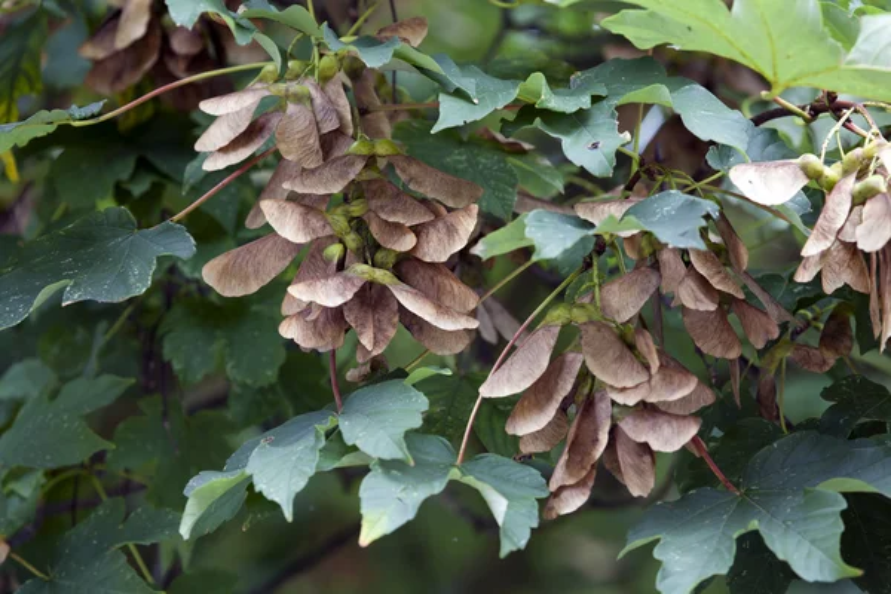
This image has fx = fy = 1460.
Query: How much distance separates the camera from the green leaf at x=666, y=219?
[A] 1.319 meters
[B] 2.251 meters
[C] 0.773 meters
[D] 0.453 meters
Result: [D] 0.453 meters
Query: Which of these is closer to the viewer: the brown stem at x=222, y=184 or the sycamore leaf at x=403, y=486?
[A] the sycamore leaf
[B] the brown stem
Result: [A] the sycamore leaf
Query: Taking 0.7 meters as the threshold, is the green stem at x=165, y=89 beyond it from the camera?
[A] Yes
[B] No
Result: [B] No
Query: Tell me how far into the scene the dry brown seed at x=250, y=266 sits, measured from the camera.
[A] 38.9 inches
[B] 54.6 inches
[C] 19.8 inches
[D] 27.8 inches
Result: [C] 19.8 inches
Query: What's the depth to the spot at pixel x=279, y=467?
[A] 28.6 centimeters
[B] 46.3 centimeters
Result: [B] 46.3 centimeters
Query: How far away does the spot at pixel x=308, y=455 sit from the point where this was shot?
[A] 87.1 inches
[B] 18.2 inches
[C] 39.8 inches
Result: [B] 18.2 inches
